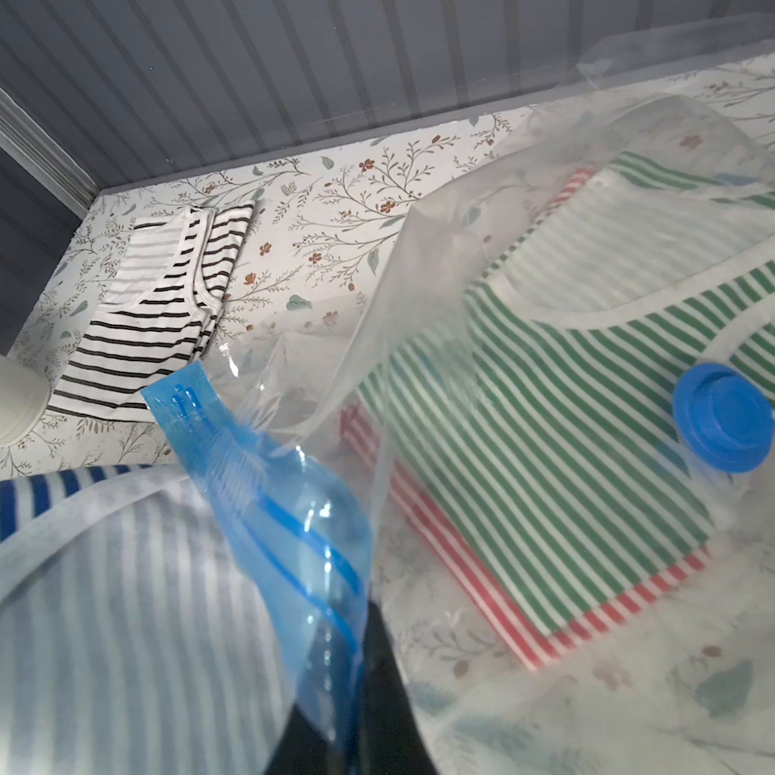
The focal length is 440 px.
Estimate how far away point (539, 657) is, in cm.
23.3
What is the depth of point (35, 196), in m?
0.700
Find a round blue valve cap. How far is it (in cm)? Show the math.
Location: (722, 410)
Endpoints: (691, 449), (755, 385)
Apparent size = sqrt((755 - 691)^2 + (449 - 385)^2) = 91 px
True size ≈ 4.3 cm
Distance from the camera = focal length * true size / apparent size = 440 * 4.3 / 91 = 20.8 cm
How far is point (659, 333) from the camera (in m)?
0.248
